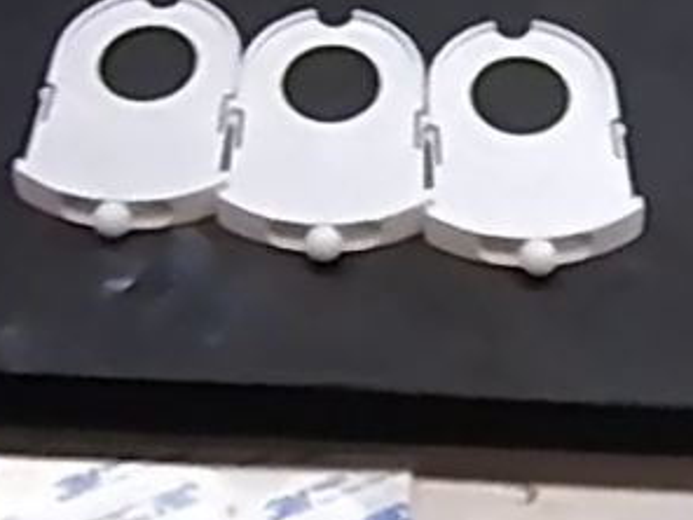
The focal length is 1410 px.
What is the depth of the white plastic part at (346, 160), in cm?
40.5
